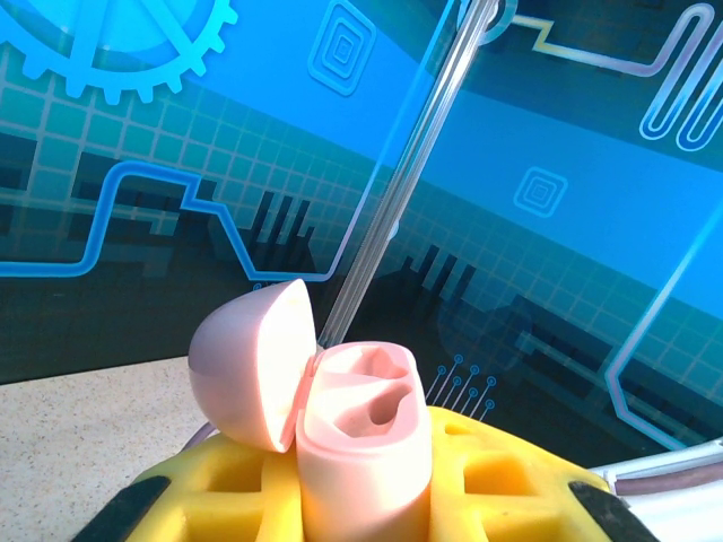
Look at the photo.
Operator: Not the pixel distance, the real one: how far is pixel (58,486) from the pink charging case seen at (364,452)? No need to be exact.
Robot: 51cm.
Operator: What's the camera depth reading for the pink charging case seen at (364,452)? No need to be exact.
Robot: 6cm.
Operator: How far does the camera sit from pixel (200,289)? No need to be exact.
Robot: 67cm.
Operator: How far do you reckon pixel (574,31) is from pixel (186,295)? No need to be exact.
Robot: 77cm.
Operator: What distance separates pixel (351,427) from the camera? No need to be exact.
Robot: 7cm.
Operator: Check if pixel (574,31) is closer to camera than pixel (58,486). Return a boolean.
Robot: False
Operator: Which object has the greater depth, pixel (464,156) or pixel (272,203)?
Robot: Pixel (464,156).
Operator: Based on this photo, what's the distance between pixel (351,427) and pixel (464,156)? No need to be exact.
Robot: 84cm.
